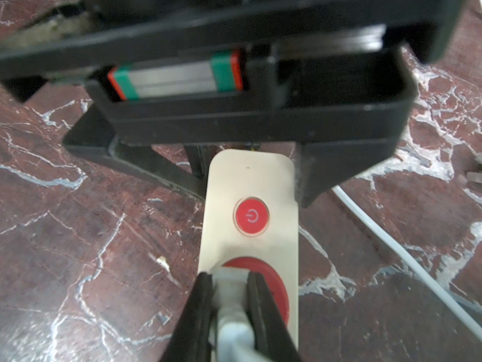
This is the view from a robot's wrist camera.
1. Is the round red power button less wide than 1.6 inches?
Yes.
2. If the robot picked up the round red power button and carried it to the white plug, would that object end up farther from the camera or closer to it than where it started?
Closer.
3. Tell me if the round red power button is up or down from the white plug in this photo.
Up.
